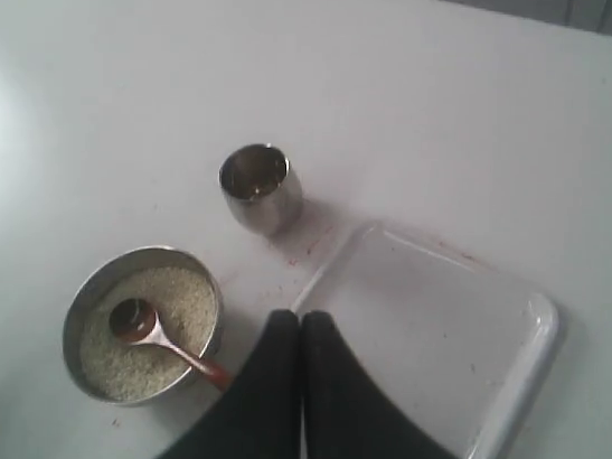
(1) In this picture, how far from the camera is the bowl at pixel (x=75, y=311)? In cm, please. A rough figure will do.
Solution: ~50 centimeters
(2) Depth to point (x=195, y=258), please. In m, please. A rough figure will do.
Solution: ~0.49 meters
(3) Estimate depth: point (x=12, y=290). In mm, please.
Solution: ~600 millimeters
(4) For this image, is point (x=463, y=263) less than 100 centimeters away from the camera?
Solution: yes
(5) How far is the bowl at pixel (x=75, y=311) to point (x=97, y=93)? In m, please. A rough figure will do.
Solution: ~0.37 meters
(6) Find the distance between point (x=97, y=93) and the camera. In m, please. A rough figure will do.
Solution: ~0.75 meters
